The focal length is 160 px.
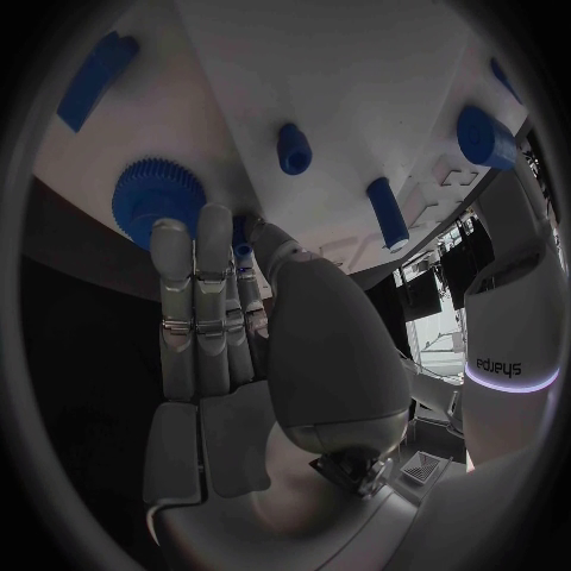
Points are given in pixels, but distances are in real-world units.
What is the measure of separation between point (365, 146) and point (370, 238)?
0.148 meters

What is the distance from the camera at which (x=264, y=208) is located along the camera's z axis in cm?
9.6

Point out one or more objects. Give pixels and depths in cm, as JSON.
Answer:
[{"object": "blue gear", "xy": [157, 202], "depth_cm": 6.5}]

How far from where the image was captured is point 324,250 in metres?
0.194

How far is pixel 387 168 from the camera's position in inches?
3.05

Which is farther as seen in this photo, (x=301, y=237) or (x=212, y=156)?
(x=301, y=237)

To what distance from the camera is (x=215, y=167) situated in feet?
0.250

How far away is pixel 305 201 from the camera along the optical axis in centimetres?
9.7

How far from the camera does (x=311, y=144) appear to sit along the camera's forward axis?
0.206 ft

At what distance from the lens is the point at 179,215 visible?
78mm

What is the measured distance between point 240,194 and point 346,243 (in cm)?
14.3

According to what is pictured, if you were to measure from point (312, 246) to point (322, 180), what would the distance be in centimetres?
11.0

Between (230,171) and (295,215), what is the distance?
0.050m

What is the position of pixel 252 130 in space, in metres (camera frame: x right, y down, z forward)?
(-0.011, -0.050, 0.052)

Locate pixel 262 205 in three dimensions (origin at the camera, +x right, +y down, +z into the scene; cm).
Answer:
(-1.2, -3.9, 9.2)

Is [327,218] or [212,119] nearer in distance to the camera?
[212,119]

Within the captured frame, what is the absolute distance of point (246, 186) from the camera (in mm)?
94
